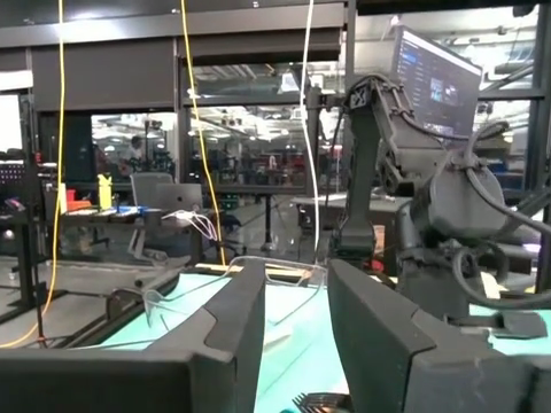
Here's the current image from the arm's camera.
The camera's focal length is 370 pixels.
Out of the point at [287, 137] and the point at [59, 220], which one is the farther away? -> The point at [287, 137].
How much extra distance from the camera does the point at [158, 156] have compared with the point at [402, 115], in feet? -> 10.3 ft.
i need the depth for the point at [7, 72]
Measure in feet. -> 11.4 ft.
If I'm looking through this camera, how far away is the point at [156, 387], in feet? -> 0.1 ft.
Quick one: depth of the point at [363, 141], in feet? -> 2.1 ft.
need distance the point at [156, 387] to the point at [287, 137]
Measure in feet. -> 12.0 ft.
